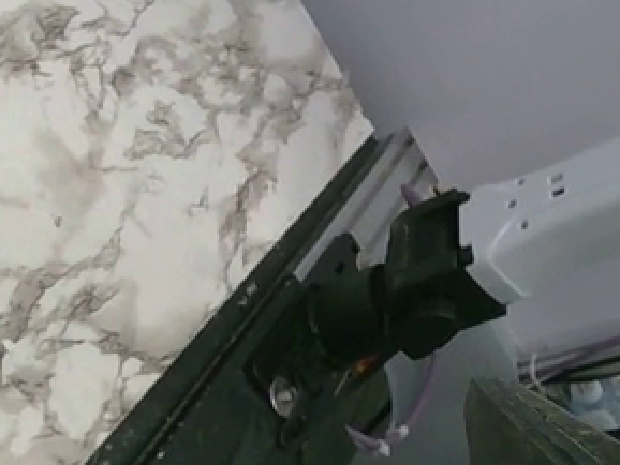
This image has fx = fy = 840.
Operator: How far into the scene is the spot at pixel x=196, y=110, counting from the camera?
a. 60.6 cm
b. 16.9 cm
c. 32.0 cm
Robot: a
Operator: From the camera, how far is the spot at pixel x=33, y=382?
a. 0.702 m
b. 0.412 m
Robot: b
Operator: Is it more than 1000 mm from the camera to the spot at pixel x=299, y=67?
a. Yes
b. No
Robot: b
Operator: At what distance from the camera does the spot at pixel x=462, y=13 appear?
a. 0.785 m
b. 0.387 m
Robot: a
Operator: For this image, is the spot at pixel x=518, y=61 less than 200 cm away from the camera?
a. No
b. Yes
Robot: b
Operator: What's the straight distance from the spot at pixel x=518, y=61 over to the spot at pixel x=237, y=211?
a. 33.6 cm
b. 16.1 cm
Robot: a
